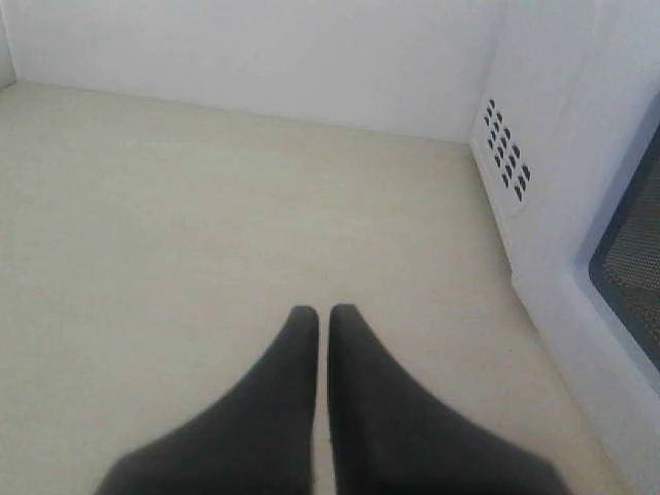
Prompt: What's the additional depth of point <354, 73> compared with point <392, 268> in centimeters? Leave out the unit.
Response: 20.9

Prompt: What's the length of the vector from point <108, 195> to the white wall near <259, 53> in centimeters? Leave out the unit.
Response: 27.6

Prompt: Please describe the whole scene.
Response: Two dark gripper fingers reach in from the bottom edge over an empty, pale beige surface. A white wall or panel runs along the back, and a white structure on the right has a group of small dark slots in it. At the far right edge is a dark, mesh-like panel with rounded corners.

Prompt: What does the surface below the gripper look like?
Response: It is a plain, flat, pale beige surface.

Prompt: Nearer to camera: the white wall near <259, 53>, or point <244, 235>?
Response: point <244, 235>

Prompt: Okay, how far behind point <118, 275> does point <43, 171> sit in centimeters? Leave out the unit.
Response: 11.9

